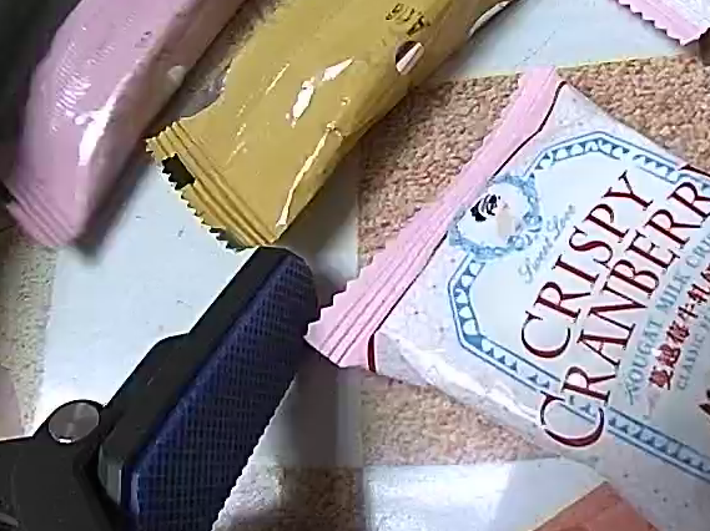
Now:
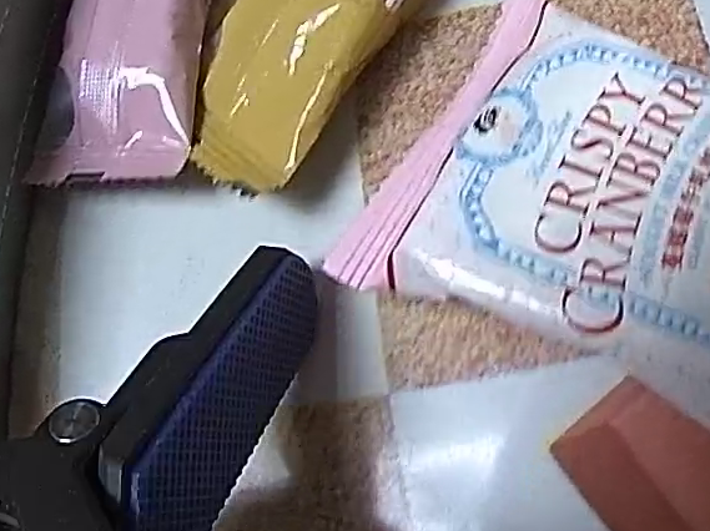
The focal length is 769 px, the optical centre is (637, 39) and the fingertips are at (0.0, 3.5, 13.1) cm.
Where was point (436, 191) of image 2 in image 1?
[425, 276]
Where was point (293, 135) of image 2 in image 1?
[287, 192]
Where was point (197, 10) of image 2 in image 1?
[206, 46]
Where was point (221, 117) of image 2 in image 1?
[217, 161]
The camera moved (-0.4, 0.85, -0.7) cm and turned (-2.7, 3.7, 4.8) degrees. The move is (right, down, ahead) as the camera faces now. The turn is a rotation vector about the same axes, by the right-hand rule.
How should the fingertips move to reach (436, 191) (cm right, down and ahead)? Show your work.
Match in image 1: (425, 276)
Lens distortion: too large to triangulate
Depth by eye: about 10.3 cm
Right of the camera = (x - centre x) * depth / focal length = (436 - 637) * 10.3 / 769 = -2.7 cm
Down from the camera = (y - centre y) * depth / focal length = (191 - 39) * 10.3 / 769 = 2.0 cm
Offset = (right, down, depth) - fingertips = (-2.7, 2.0, 10.3) - (0.0, 3.5, 13.1) = (-2.7, -1.5, -2.8) cm
Is that point where the fingertips would close? no
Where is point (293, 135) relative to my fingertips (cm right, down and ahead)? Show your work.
Match in image 1: (287, 192)
Lens distortion: too large to triangulate
Depth by eye: about 11.4 cm
Right of the camera: about -5.5 cm
Down from the camera: about 1.5 cm
Offset = (right, down, depth) - fingertips = (-5.5, 1.5, 11.4) - (0.0, 3.5, 13.1) = (-5.5, -2.0, -1.7) cm
Is that point where the fingertips would close? no
